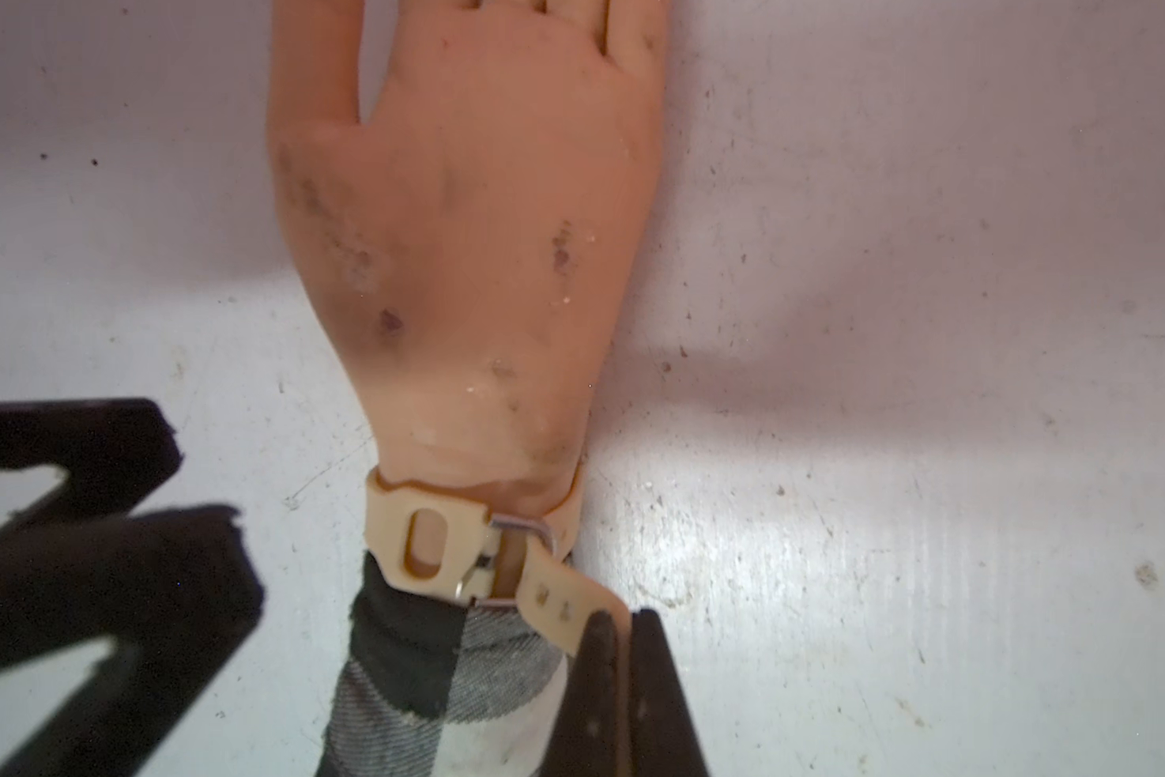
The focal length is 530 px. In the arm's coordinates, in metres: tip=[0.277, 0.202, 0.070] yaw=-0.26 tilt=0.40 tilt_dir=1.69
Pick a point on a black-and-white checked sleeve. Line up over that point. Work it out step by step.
Black-and-white checked sleeve: at (430, 686)
Going straight down, the gripper lands at: (680, 507)
Gap right in the picture ~ -0.052 m
Gap up in the picture ~ -0.025 m
Picture right, in the arm's axes = (cos(yaw), sin(yaw)) = (cos(-0.26), sin(-0.26)) = (0.966, -0.257)
Picture up, in the arm's axes = (-sin(yaw), cos(yaw)) = (0.257, 0.966)
Move = gap right * picture right + gap up * picture up = -0.052 * (0.966, -0.257) + (-0.025) * (0.257, 0.966) = (-0.057, -0.011) m
Target = tip + move = (0.277, 0.202) + (-0.057, -0.011) = (0.220, 0.191) m
Length of the move = sqrt((-0.057)**2 + (-0.011)**2) = 0.058 m
Lined up already (within 0.02 m)? 0.058 >= 0.02, so no
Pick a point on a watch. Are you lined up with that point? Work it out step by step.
Watch: at (430, 547)
Going straight down, the gripper lands at: (680, 507)
Gap right in the picture ~ -0.055 m
Gap up in the picture ~ 0.003 m
Picture right, in the arm's axes = (cos(yaw), sin(yaw)) = (cos(-0.26), sin(-0.26)) = (0.966, -0.257)
Picture up, in the arm's axes = (-sin(yaw), cos(yaw)) = (0.257, 0.966)
Move = gap right * picture right + gap up * picture up = -0.055 * (0.966, -0.257) + 0.003 * (0.257, 0.966) = (-0.052, 0.017) m
Target = tip + move = (0.277, 0.202) + (-0.052, 0.017) = (0.225, 0.219) m
Length of the move = sqrt((-0.052)**2 + 0.017**2) = 0.055 m
Lined up (within 0.02 m)? 0.055 >= 0.02, so no
